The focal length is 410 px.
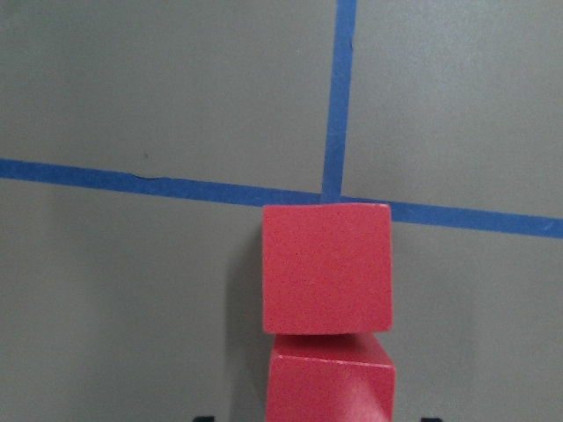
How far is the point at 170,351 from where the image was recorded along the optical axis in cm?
22.2

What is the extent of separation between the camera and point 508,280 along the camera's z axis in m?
0.216

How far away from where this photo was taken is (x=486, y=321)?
8.49 inches

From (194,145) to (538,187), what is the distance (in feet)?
0.616

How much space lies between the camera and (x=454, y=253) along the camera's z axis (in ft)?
0.714

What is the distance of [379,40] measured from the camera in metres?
0.223

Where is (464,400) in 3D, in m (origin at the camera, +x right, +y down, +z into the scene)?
(0.097, 0.101, 0.215)

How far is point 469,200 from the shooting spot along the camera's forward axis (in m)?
0.218

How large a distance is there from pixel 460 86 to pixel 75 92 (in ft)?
0.704

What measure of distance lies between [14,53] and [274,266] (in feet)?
0.653

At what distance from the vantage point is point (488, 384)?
0.704 feet

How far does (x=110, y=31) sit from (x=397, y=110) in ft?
0.549

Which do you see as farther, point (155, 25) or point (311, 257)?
point (155, 25)

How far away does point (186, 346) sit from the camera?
22.2 cm

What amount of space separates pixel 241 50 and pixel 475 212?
155 mm

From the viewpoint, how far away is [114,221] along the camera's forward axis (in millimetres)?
226

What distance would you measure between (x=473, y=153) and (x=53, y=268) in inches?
9.46

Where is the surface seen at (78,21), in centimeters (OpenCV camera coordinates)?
(-11.6, -10.7, 23.1)

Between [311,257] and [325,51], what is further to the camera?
[325,51]

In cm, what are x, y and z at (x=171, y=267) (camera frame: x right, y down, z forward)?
(-6.1, 3.2, 22.3)

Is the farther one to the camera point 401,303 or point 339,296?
point 401,303
